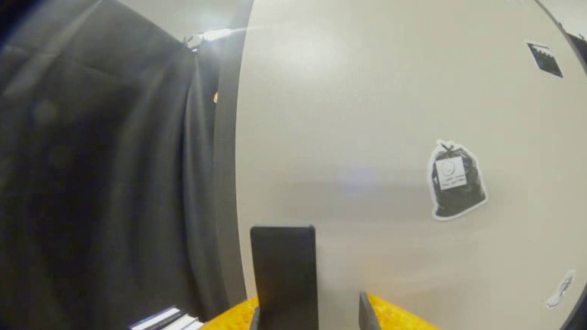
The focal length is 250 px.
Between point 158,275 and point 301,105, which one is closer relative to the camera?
point 301,105

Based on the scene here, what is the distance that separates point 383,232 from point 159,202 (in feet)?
2.427

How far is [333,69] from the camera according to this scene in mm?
146

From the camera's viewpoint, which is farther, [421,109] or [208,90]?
[208,90]

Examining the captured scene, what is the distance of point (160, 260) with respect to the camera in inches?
25.39

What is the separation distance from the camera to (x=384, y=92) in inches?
5.58

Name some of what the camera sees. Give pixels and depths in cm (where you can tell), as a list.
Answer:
- black bag sticker [456,180]
- black upright handle [286,305]: 10.7 cm

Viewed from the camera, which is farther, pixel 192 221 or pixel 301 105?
pixel 192 221

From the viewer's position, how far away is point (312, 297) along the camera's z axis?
10.7 cm

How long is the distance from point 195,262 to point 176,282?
0.105 m

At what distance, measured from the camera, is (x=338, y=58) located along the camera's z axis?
14.6 cm

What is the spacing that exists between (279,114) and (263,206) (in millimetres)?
63

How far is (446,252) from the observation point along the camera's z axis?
126 millimetres

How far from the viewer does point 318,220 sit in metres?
0.138

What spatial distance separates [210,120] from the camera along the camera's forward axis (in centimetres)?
79.3

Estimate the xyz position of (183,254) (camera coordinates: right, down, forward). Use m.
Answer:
(-0.364, 0.312, 0.698)

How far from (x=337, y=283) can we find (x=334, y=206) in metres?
0.054

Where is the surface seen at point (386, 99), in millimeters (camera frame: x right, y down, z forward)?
(55, -48, 141)
